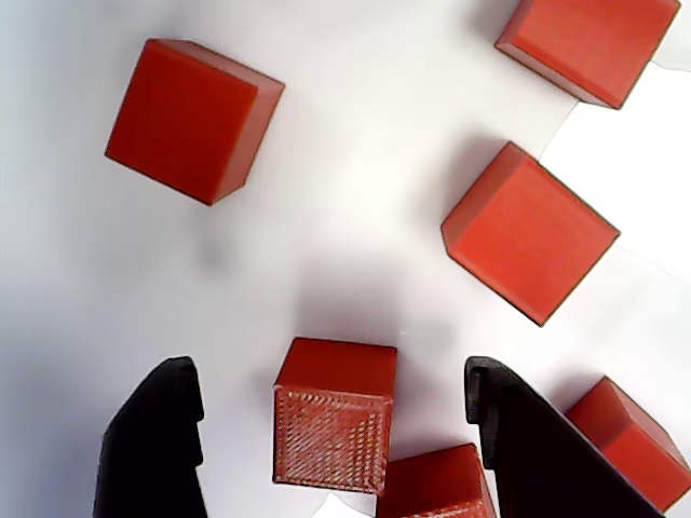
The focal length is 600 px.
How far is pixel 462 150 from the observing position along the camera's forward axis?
0.361 feet

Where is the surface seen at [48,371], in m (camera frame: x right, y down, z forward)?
(-0.083, 0.028, 0.119)

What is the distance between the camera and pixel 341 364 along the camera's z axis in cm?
11.1

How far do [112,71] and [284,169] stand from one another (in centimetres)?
4.5

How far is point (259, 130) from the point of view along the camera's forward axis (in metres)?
0.103

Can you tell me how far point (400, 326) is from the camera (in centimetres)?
11.6

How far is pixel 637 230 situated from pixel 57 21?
5.35 inches

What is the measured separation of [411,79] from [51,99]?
8.0cm

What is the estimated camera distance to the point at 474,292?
0.376ft

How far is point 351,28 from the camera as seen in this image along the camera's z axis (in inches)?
4.15

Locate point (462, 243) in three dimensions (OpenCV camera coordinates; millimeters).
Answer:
(12, -2, 100)

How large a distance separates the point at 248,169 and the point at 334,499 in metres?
0.074

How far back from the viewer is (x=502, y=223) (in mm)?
99

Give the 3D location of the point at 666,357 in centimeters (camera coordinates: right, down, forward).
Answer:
(6.2, 2.3, 11.7)

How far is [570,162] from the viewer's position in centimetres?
11.0

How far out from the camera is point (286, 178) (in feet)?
0.365

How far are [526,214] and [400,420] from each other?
51 millimetres

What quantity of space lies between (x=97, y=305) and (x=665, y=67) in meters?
0.133
